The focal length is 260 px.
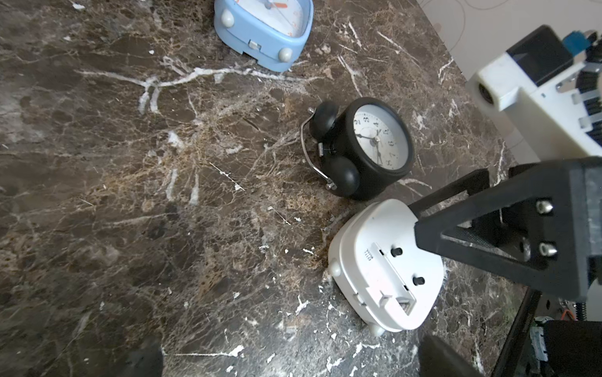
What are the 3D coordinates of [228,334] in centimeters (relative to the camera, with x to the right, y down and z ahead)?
(-5.0, 9.4, 17.2)

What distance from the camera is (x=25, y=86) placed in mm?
165

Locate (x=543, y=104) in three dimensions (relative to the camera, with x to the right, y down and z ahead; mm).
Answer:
(151, -49, 171)

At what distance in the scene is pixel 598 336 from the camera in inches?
11.04

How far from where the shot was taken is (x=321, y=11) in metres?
0.355

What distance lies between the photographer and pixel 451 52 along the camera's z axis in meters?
0.567

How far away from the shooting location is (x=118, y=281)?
15.3cm

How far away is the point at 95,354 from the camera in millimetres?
137

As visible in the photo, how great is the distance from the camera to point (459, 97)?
18.19 inches

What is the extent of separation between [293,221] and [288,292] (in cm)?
5.5

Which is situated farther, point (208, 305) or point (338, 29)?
point (338, 29)

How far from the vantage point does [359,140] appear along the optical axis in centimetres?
23.7

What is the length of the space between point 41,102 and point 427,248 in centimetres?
26.5

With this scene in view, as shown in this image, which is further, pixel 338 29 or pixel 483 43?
pixel 483 43

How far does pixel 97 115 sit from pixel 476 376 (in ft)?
0.792

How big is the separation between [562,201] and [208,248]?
20.6 centimetres

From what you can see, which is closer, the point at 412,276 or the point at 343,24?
the point at 412,276
